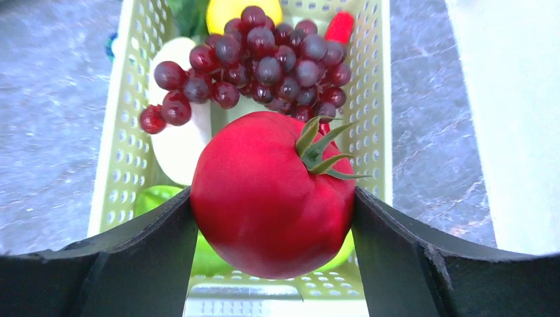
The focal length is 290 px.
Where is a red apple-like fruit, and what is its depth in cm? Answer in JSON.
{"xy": [274, 191], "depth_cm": 10.1}
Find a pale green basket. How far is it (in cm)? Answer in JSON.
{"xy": [126, 146], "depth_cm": 21.4}
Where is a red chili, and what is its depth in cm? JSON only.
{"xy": [339, 27], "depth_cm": 28.7}
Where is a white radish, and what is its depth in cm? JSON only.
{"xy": [178, 139], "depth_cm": 22.6}
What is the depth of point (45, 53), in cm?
27.9
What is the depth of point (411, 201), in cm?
30.7
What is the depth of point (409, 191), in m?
0.308
